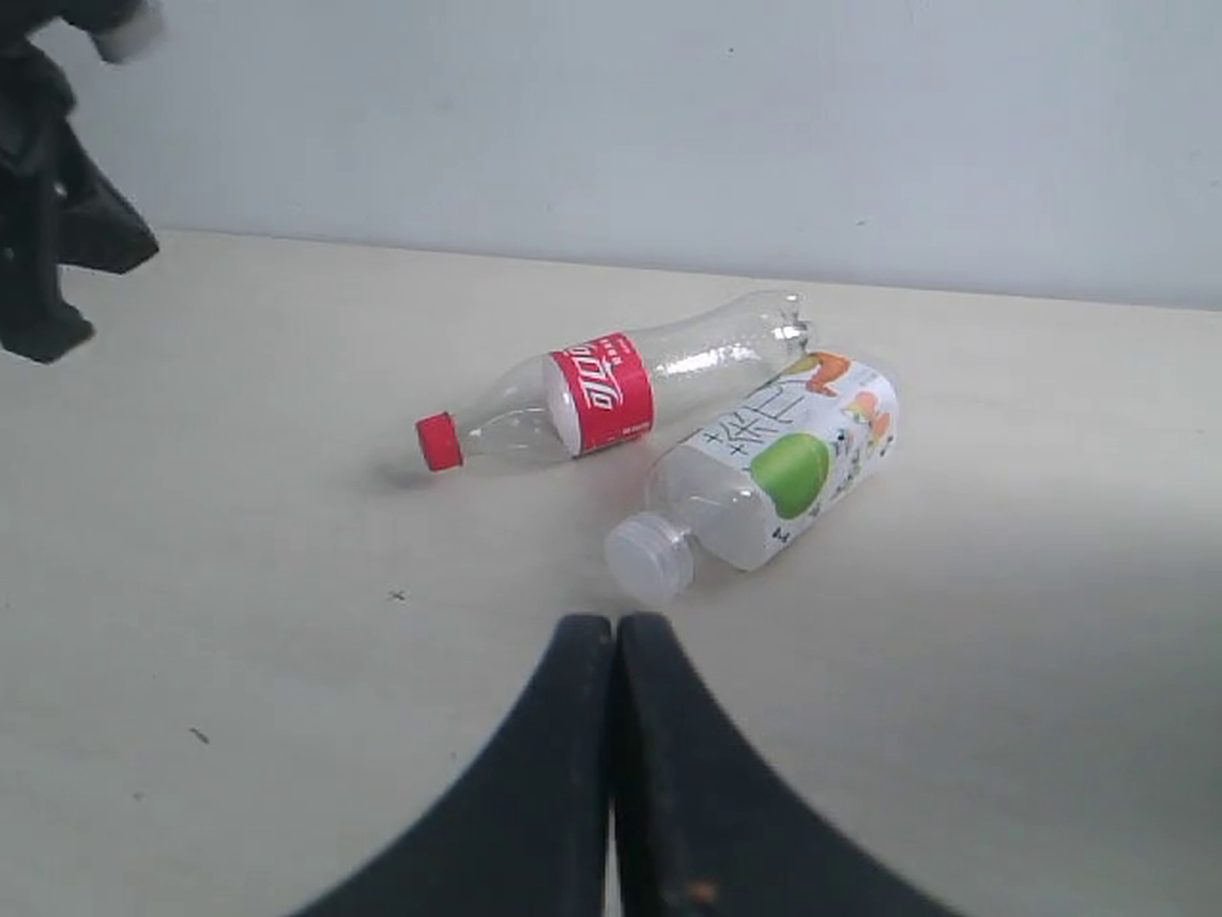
Q1. the depth at the red cap, in inches? Leave out the unit.
A1. 21

Q2. Measure the width of the red label from the image. Give it in inches. Leave out the unit.
A2. 2

Q3. How far is the red label from me, looking through this camera, in inches? Leave out the unit.
A3. 21

